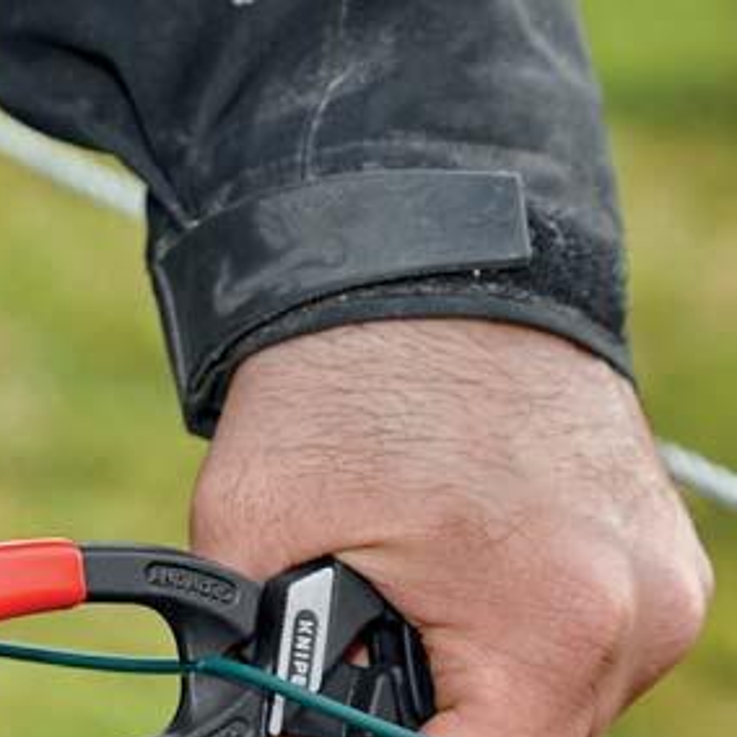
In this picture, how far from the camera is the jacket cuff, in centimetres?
~104.4 centimeters
